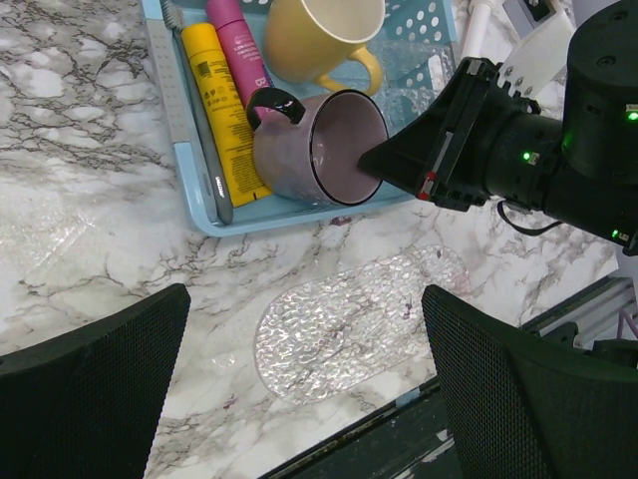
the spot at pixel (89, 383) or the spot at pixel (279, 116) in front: spot at pixel (89, 383)
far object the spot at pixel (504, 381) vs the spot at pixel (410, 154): spot at pixel (410, 154)
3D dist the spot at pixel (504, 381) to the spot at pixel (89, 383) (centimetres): 9.1
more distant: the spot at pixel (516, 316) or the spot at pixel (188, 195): spot at pixel (516, 316)
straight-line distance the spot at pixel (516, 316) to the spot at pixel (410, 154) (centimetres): 37.2
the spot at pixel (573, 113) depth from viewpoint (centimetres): 17.6
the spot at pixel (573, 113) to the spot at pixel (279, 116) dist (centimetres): 20.5
